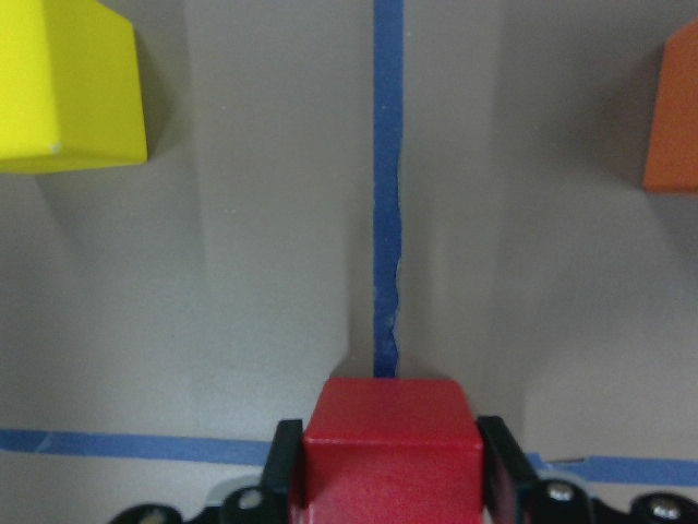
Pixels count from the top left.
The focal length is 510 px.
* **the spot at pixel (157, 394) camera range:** 19.4cm
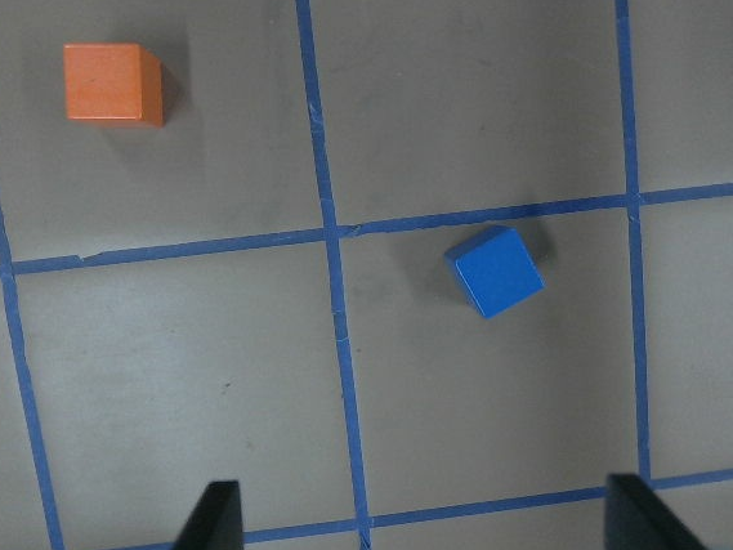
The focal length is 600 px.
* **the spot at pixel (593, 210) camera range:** 46.5cm
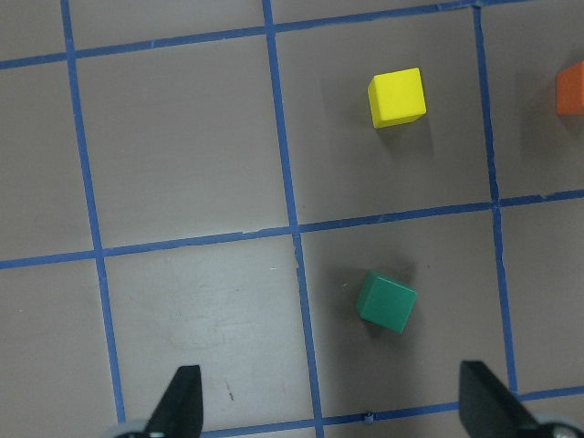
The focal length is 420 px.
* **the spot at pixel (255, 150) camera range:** 49.8cm
